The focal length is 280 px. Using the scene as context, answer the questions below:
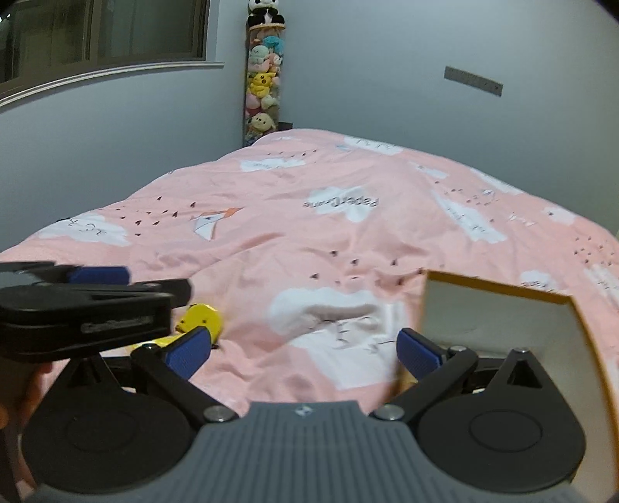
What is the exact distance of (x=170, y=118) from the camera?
4.751 feet

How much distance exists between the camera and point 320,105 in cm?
198.3

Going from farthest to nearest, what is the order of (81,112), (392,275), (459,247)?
1. (81,112)
2. (459,247)
3. (392,275)

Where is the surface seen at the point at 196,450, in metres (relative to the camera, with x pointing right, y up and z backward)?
(-0.020, -0.036, -0.043)

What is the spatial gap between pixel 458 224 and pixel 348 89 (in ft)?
5.602

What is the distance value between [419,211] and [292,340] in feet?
1.359

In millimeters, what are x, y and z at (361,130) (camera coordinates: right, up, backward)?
(428, 973, -1984)

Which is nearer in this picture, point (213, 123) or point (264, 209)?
point (264, 209)

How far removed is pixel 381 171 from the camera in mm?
693

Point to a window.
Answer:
[96, 35]

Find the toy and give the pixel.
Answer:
(199, 319)

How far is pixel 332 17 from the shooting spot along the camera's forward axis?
1548 mm

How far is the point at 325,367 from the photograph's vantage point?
1.020ft

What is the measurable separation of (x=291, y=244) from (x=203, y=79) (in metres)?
1.718

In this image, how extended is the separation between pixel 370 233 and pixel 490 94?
1824mm

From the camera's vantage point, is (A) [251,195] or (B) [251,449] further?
(A) [251,195]

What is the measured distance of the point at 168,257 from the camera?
1.476 feet

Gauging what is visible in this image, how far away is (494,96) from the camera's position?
4.748ft

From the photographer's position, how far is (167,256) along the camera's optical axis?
1.478ft

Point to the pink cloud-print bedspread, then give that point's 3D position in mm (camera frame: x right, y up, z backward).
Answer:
(348, 240), at (87, 40, -567)
